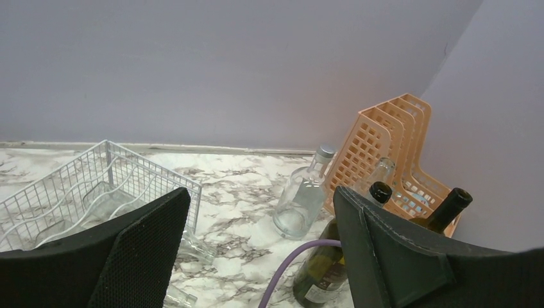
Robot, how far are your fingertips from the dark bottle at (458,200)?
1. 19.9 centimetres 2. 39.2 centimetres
2

